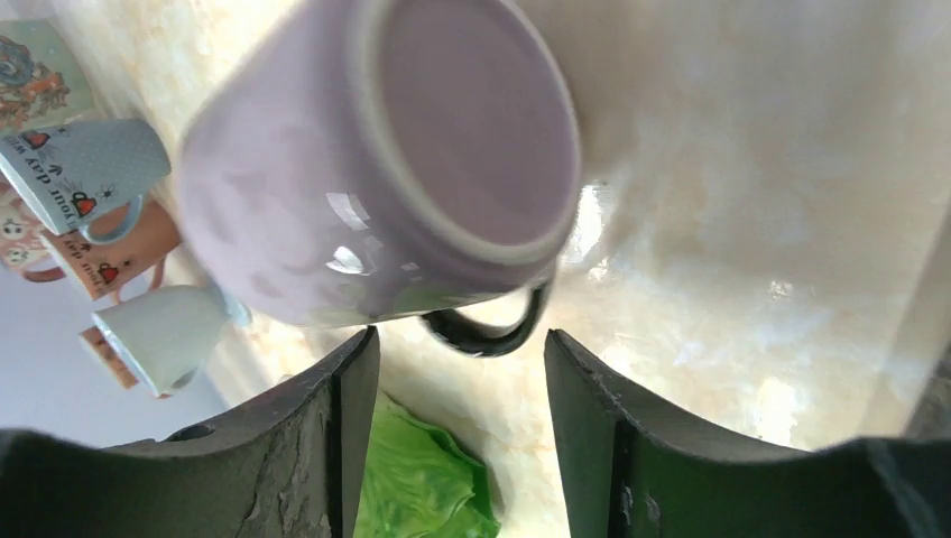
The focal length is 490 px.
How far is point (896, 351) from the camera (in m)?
0.120
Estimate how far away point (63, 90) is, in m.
0.393
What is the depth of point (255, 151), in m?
0.102
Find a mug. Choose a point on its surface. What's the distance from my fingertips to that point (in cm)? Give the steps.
Where the fingertips would meet: at (462, 339), depth: about 14.9 cm
Mug: at (84, 167), depth: about 32.7 cm
Ahead = object depth - fingertip depth = 32.7 - 14.9 = 17.8 cm
Right of the fingertips: about -26.3 cm
Down from the fingertips: about -9.2 cm
Distance = sqrt(ahead^2 + right^2 + down^2) = sqrt(17.8^2 + (-26.3)^2 + (-9.2)^2) = 33.1 cm
